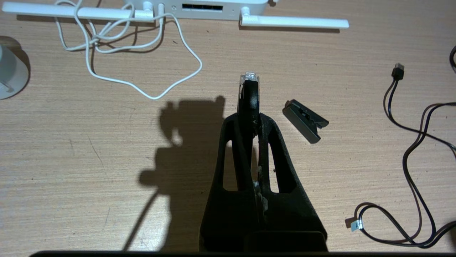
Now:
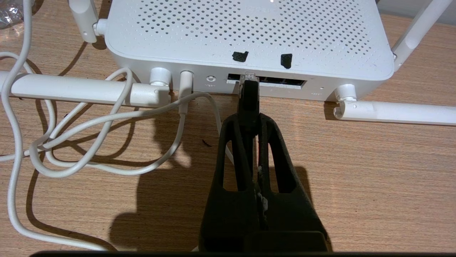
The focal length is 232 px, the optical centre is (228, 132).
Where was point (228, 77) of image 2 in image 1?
[183, 6]
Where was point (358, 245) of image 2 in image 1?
hidden
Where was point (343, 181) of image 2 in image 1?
[247, 59]
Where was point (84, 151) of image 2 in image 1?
[113, 47]
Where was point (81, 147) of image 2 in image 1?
[112, 45]
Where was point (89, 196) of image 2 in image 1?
[120, 66]
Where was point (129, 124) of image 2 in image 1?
[134, 34]
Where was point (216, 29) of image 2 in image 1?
out of view
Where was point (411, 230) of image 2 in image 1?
[280, 79]
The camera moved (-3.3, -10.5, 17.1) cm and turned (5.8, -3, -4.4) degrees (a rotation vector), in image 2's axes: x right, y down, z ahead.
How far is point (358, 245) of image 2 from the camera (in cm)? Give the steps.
In image 1: hidden, so can't triangulate
Estimated depth ≈ 15.3 cm
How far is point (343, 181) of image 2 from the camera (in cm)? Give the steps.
In image 1: (247, 59)
Lens distortion: small
Without the rotation = (247, 59) rotated by (-5.8, 3, 4.4) degrees = (263, 86)
Shift in y = 86 - 181 = -95 px
Pixels from centre = 86 - 132 = -46 px
Depth = (focal length * move down - pixels from centre * move ahead) / shift = (232 * (-10.5) - (-46) * 17.1) / (-95) = (-2436 - (-786.6)) / (-95) = -1649.4 / (-95) = 17.4 cm
